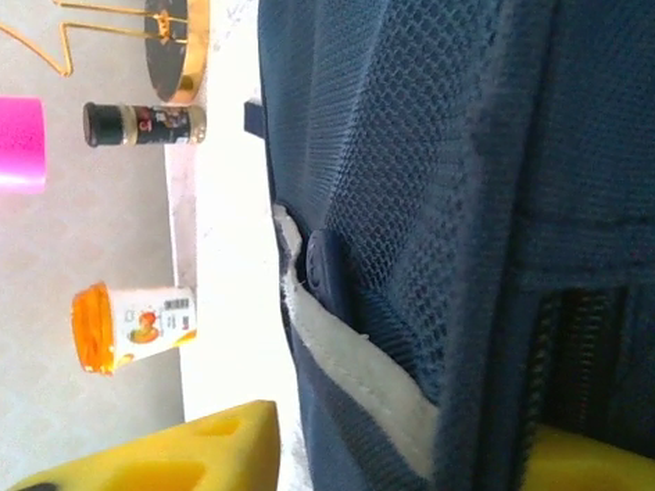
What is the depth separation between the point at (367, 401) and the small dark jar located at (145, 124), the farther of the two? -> 439 mm
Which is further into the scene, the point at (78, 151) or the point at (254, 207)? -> the point at (78, 151)
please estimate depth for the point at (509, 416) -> 62 mm
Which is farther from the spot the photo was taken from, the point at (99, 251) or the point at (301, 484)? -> the point at (99, 251)
